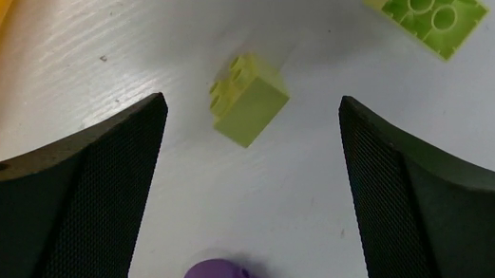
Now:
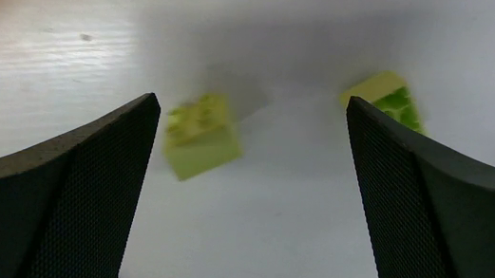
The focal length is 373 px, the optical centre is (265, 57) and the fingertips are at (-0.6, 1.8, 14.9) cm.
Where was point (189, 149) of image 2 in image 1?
[238, 112]
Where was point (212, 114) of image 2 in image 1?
[241, 74]
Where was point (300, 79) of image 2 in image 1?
[318, 0]
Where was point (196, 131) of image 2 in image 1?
[237, 95]
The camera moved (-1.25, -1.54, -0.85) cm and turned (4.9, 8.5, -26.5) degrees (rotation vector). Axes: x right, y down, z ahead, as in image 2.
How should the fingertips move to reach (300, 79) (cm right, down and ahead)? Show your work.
Same point in image 1: (318, 0)
Lens distortion: small
With the camera's turn undone = (318, 0) rotated by (-4.9, -8.5, 26.5) degrees = (276, 48)
Disparity in y = 48 − 79 = -31 px
Pixels from centre = 48 − 57 = -9 px
Depth = (focal length × move down − pixels from centre × move ahead) ÷ disparity = (373 × (-1.54) − (-9) × (-0.85)) ÷ (-31) = (-574.42 − 7.65) ÷ (-31) = -582.07 ÷ (-31) = 18.8 cm
Right of the camera = (x − centre x) × depth ÷ focal length = (300 − 265) × 18.8 ÷ 373 = 1.8 cm
Down from the camera = (y − centre y) × depth ÷ focal length = (79 − 57) × 18.8 ÷ 373 = 1.1 cm
From the fingertips = (right, down, depth) − fingertips = (1.8, 1.1, 18.8) − (-0.6, 1.8, 14.9) = (2.4, -0.7, 3.9) cm
Would closing now pinch that exact spot? no
